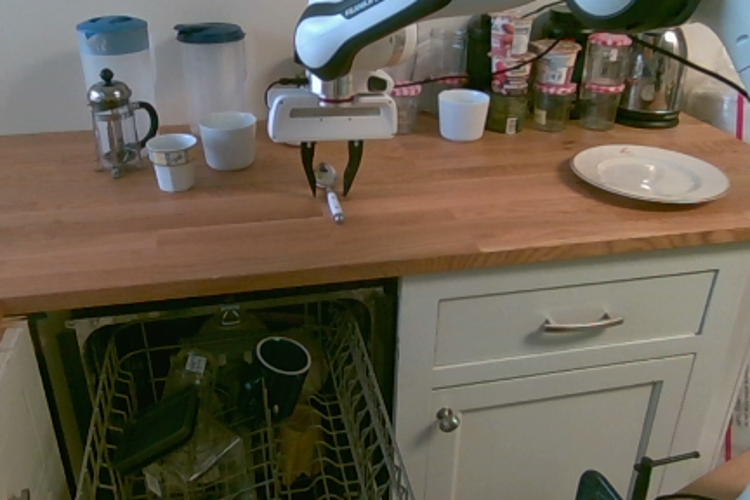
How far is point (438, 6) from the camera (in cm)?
77.0
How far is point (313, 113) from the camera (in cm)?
105.5
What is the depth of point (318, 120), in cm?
105.9
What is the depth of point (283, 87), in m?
1.045
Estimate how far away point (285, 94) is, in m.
1.036
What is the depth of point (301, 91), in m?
1.049
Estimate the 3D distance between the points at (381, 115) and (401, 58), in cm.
13.9
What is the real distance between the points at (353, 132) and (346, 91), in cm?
7.8
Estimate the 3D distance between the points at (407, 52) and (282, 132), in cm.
23.0
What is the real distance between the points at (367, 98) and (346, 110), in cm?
3.8
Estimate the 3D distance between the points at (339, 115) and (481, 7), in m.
0.339
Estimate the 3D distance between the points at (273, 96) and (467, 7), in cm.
36.6
